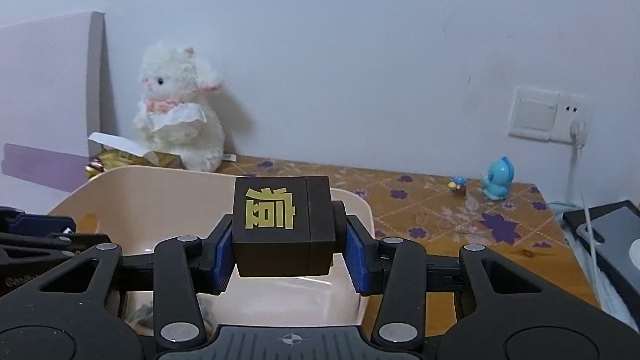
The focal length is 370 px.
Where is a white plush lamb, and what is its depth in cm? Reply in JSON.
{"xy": [176, 119], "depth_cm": 56.5}
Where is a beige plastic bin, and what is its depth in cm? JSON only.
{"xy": [140, 206], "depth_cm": 41.5}
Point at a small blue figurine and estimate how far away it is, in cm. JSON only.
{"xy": [496, 183], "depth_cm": 54.2}
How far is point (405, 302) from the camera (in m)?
0.07
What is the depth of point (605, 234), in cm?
47.0
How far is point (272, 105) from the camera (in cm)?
66.6
